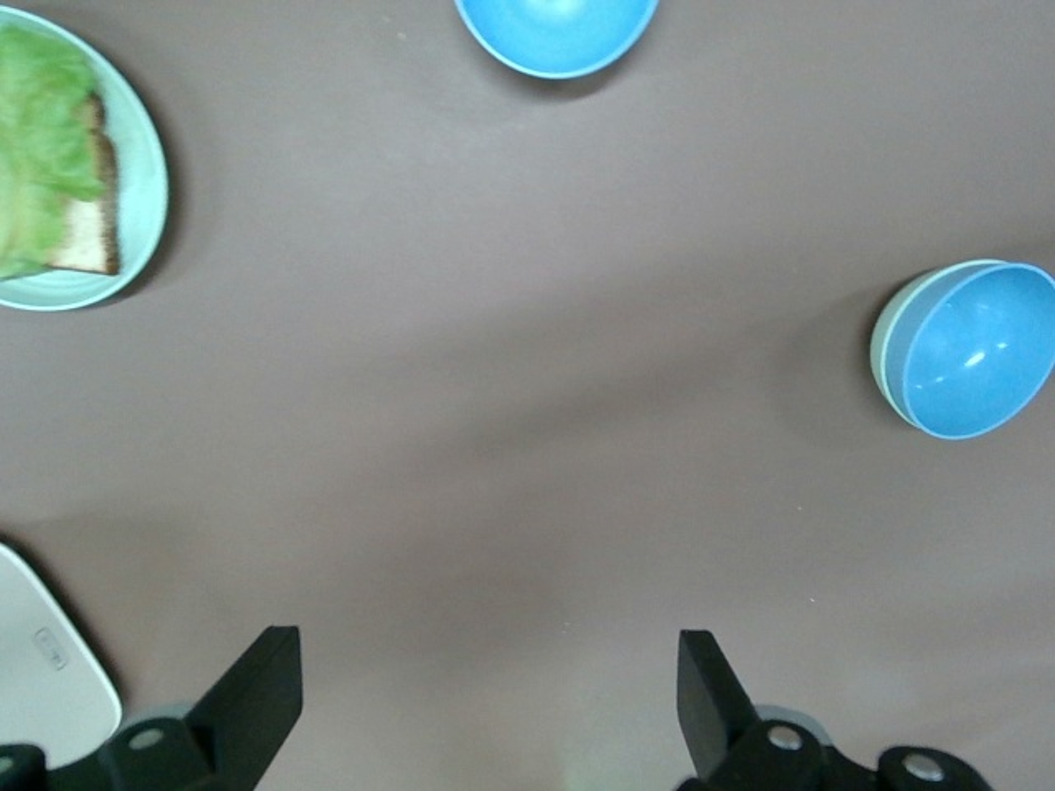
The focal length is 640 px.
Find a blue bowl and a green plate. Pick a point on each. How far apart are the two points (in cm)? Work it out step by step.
Blue bowl: at (965, 336), depth ≈ 50.6 cm
Green plate: at (56, 289), depth ≈ 47.6 cm
Offset in the image plane ≈ 70.4 cm
Depth offset = 50.6 − 47.6 = 3.0 cm
Distance = √(offset in the image plane² + depth offset²) = √(70.4² + 3.0²) = 70.5 cm
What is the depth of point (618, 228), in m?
0.489
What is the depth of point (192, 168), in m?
0.466
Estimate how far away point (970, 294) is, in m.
0.492
